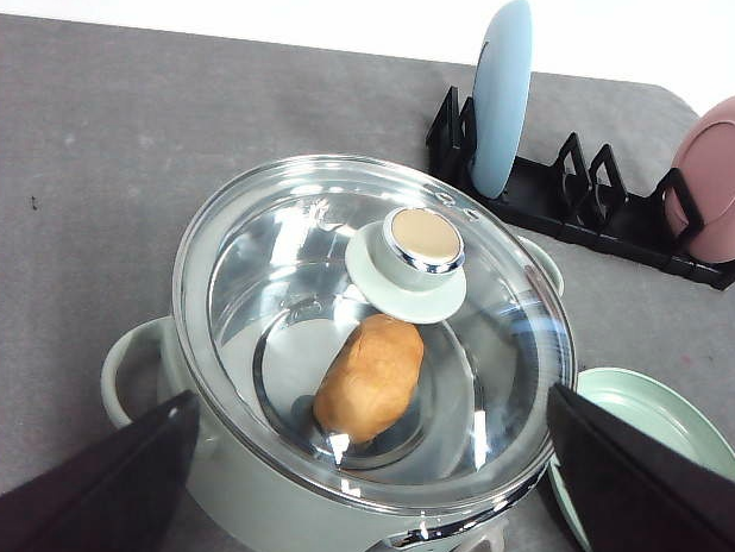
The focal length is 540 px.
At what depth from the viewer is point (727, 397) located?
56.7 cm

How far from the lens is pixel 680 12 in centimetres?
91.1

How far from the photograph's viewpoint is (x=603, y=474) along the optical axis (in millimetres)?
96

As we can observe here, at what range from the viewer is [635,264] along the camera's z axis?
66.3 cm

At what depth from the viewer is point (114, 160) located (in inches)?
20.23

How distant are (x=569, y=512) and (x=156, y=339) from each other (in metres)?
0.327

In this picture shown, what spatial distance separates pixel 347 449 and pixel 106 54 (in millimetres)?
519

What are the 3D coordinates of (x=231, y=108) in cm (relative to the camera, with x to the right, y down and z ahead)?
(-15.4, -18.9, 61.4)

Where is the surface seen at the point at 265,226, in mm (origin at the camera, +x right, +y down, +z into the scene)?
(-67, -33, 357)

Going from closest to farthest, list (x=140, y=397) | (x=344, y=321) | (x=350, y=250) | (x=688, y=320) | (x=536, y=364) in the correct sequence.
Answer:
1. (x=350, y=250)
2. (x=536, y=364)
3. (x=140, y=397)
4. (x=344, y=321)
5. (x=688, y=320)

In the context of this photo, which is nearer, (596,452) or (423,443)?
(596,452)

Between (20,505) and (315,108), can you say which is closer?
(20,505)

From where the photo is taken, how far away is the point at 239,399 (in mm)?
261

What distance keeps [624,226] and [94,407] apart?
0.611 metres

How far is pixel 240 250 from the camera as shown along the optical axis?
0.342 metres

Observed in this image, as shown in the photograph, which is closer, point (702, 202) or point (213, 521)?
point (213, 521)

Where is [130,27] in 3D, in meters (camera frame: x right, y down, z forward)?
(-0.283, -0.297, 0.652)

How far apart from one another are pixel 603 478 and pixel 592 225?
1.978ft

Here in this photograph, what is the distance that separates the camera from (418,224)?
0.929 feet

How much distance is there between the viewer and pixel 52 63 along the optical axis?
0.571m

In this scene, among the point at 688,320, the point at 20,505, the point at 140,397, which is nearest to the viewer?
the point at 20,505

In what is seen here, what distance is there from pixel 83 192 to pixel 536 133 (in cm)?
59.9

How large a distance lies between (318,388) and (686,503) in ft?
0.978
